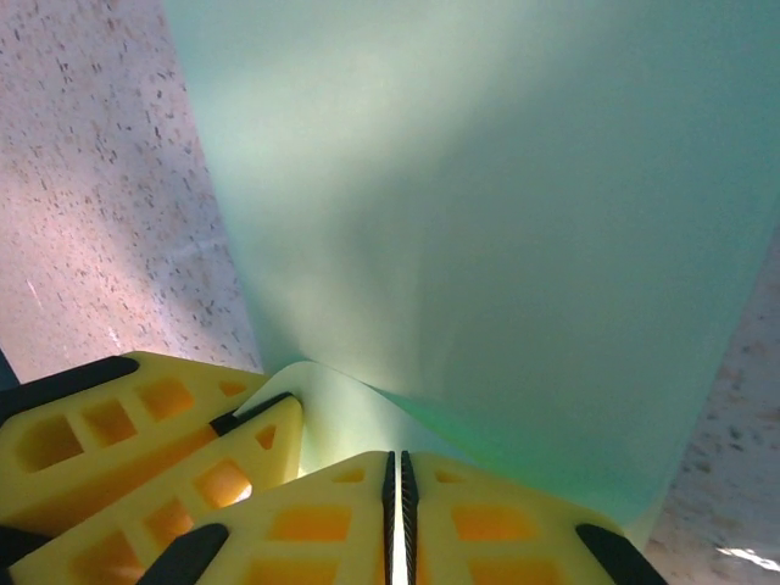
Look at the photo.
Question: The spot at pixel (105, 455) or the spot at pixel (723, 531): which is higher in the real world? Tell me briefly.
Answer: It's the spot at pixel (105, 455).

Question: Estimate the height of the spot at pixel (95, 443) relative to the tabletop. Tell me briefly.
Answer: Its height is 1.7 inches.

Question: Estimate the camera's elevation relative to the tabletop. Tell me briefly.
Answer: The camera is at 2.3 inches.

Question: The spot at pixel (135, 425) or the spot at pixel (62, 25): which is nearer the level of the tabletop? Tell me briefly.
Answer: The spot at pixel (62, 25) is lower.

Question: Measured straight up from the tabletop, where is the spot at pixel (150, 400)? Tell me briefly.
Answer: It's 1.2 inches up.

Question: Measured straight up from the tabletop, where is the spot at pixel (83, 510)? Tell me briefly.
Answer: It's 2.0 inches up.

